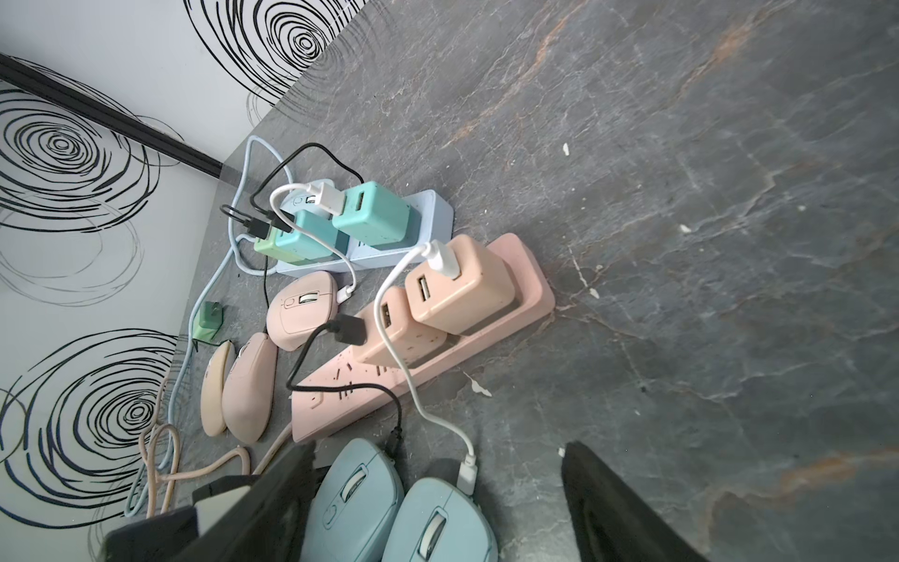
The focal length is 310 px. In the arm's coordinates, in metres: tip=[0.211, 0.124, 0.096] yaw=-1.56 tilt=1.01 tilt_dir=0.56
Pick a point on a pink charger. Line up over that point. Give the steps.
Pink charger: at (404, 326)
Spot straight below the gripper: (555, 435)
Error right in the image ~ -0.039 m
Error up in the image ~ 0.045 m
Image right, in the arm's axes = (cos(yaw), sin(yaw)) = (cos(-1.56), sin(-1.56)) = (0.011, -1.000)
Image up, in the arm's axes = (-sin(yaw), cos(yaw)) = (1.000, 0.011)
Move = error right * image right + error up * image up = -0.039 * (0.011, -1.000) + 0.045 * (1.000, 0.011) = (0.045, 0.039) m
Goal = tip + move = (0.211, 0.124) + (0.045, 0.039) = (0.256, 0.163) m
Distance to move = sqrt(0.045**2 + 0.039**2) = 0.060 m
Already lined up (within 0.02 m)? 0.060 >= 0.02, so no
